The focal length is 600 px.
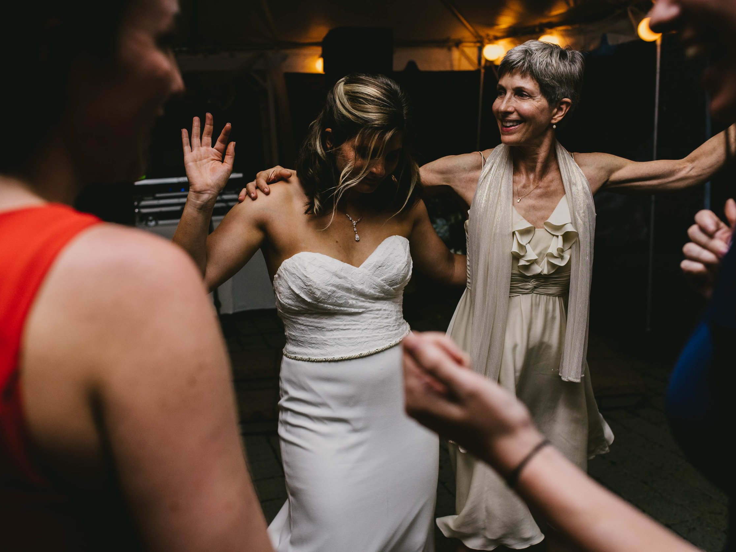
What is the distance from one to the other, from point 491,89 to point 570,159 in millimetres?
4634

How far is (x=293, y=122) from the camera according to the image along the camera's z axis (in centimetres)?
719

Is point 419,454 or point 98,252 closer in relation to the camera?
point 98,252

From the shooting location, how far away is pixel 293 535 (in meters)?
2.29

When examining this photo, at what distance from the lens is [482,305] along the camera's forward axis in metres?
2.73

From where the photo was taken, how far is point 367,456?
92.2 inches

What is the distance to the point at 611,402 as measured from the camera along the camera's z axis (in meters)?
4.90

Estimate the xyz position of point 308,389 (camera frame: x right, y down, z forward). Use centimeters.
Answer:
(-23, 45, 240)

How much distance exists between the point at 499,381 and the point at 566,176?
3.28 ft

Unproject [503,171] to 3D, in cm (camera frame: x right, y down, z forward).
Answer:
(63, -49, 282)

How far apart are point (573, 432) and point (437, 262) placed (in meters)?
1.01

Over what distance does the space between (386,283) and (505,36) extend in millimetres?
5313

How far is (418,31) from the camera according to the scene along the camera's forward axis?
6.94m

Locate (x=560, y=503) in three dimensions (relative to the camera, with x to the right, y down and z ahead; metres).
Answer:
(0.25, 0.29, 0.77)

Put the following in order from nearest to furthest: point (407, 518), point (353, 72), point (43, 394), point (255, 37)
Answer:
point (43, 394), point (407, 518), point (353, 72), point (255, 37)

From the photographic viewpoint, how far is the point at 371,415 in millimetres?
2402

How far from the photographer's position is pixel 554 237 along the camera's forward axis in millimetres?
2727

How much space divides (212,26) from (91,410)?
21.8 ft

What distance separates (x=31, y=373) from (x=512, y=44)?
7.04 metres

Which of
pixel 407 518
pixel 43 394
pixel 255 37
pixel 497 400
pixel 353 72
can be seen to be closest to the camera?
pixel 43 394

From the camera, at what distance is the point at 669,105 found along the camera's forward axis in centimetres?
753

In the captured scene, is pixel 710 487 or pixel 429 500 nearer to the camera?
pixel 429 500

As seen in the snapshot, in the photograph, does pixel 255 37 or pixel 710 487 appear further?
pixel 255 37
